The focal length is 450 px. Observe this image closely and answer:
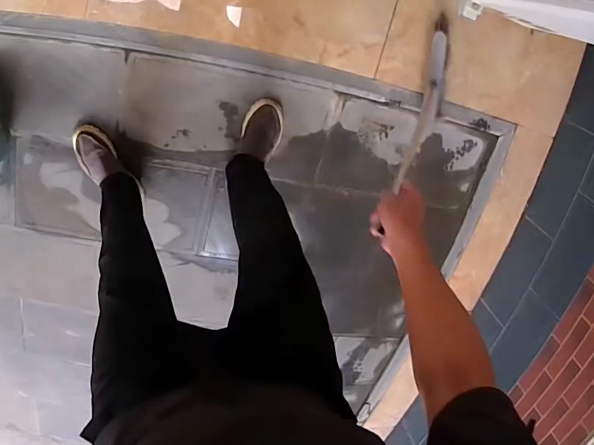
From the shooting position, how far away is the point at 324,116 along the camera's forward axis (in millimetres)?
1221

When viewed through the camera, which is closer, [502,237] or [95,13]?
[95,13]

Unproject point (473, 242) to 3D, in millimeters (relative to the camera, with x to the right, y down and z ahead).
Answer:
(647, 78, 1538)

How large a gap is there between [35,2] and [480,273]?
67.26 inches

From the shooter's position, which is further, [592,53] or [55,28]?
[592,53]

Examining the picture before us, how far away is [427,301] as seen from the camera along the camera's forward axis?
52.6 cm

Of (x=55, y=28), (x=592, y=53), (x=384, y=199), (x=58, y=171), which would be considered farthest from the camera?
(x=592, y=53)

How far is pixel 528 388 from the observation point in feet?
4.467

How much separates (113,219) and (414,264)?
75.3 cm

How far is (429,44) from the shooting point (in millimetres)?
1127

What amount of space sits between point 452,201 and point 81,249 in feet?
4.064

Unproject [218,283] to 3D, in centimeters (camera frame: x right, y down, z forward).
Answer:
(-25.4, 20.0, 142.7)

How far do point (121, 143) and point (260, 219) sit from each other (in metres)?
0.562

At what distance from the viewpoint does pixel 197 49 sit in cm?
104.1

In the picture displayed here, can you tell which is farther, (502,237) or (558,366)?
(502,237)

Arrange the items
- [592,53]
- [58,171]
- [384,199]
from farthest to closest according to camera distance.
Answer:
[592,53] → [58,171] → [384,199]

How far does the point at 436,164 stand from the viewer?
1376 mm

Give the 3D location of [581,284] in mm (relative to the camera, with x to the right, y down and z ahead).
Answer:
(936, 216, 1231)

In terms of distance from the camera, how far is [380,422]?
1916mm

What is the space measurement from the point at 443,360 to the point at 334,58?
880 mm

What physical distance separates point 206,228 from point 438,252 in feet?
2.712

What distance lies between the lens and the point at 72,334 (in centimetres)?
147.2

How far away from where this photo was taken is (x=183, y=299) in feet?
4.587
